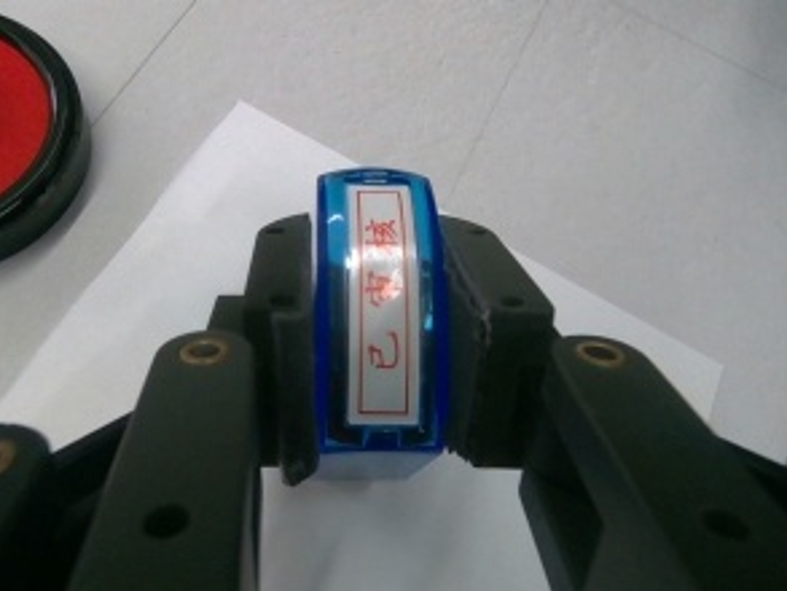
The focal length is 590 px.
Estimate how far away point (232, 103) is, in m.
0.159
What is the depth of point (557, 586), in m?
0.077
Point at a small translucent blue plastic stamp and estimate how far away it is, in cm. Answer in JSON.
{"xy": [380, 288], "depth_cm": 10.0}
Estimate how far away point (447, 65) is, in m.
0.173
